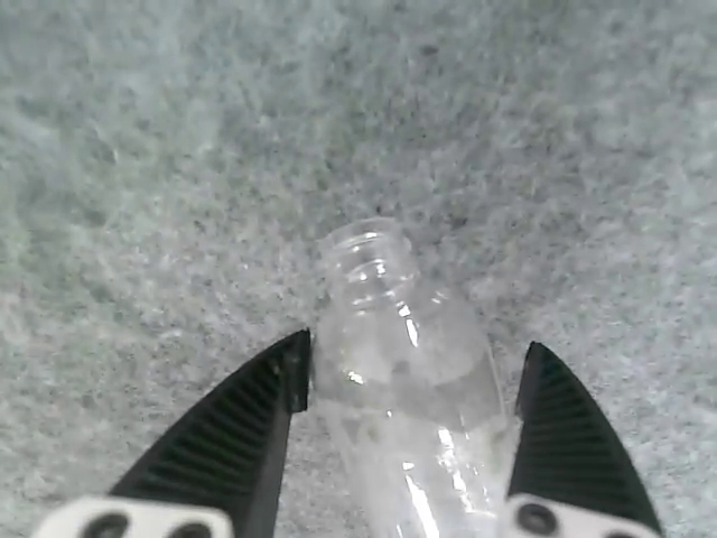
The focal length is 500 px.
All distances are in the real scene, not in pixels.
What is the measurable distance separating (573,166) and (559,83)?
1.9 cm

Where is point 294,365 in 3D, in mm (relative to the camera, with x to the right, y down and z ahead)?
(-17, 22, 115)

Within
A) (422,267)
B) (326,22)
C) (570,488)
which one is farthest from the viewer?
(422,267)

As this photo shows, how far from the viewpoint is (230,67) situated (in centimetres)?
11.2

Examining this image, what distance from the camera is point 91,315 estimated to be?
0.14 metres

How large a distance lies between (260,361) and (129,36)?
0.08 m

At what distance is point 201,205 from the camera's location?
125 millimetres

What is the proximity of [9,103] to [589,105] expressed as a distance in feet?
0.44

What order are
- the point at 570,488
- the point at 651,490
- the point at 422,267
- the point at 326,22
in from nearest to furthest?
the point at 570,488
the point at 326,22
the point at 422,267
the point at 651,490

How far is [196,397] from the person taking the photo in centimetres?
14.9

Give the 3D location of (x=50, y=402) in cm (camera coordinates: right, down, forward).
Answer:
(-9.5, 4.0, 15.1)

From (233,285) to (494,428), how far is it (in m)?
0.08

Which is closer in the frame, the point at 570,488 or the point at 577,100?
the point at 570,488

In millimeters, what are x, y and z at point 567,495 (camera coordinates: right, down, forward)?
(31, 36, 80)

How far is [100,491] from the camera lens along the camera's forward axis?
164mm

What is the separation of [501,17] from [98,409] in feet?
0.50

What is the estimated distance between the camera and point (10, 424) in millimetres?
154

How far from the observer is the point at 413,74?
113 mm

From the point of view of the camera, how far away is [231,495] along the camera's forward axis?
0.08 m

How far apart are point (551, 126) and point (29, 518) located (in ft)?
0.67

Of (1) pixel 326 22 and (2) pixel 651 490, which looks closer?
(1) pixel 326 22

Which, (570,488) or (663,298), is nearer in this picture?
(570,488)

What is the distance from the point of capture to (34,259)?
132mm
